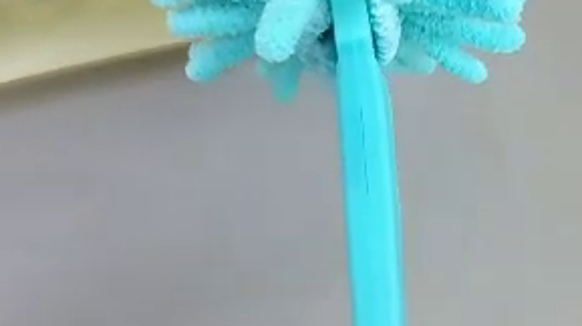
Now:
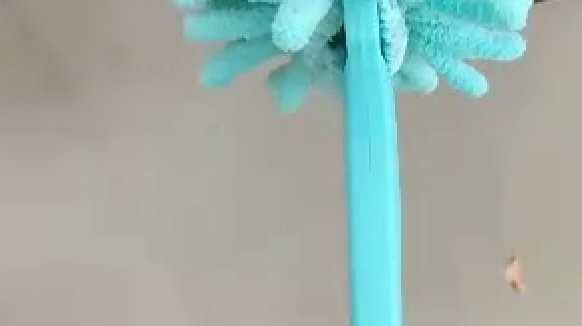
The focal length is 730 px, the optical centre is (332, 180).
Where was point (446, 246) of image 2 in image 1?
[282, 301]
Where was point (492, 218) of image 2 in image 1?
[340, 262]
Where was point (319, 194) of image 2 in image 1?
[128, 281]
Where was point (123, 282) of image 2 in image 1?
out of view
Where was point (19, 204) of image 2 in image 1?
out of view
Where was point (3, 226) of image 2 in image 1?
out of view
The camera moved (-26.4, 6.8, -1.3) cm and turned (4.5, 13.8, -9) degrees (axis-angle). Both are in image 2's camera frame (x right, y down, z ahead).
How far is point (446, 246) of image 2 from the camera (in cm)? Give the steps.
Match in image 1: (282, 301)
Lens distortion: small
Corrected for the turn = (282, 301) rotated by (-4.5, -13.8, 9) degrees = (72, 344)
Disparity in x = 72 - 446 = -374 px
Pixels from centre = 72 - 332 = -260 px
Depth = (focal length × move right - pixels from centre × move ahead) / disparity = (730 × (-26.4) - (-260) × (-1.3)) / (-374) = (-19272 - 338) / (-374) = -19610 / (-374) = 52.4 cm
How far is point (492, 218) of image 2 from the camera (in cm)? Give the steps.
Match in image 1: (340, 262)
Lens distortion: small
Corrected for the turn = (340, 262) rotated by (-4.5, -13.8, 9) degrees = (142, 310)
Disparity in x = 142 - 492 = -350 px
Pixels from centre = 142 - 332 = -190 px
Depth = (focal length × move right - pixels from centre × move ahead) / disparity = (730 × (-26.4) - (-190) × (-1.3)) / (-350) = (-19272 - 247) / (-350) = -19519 / (-350) = 55.8 cm
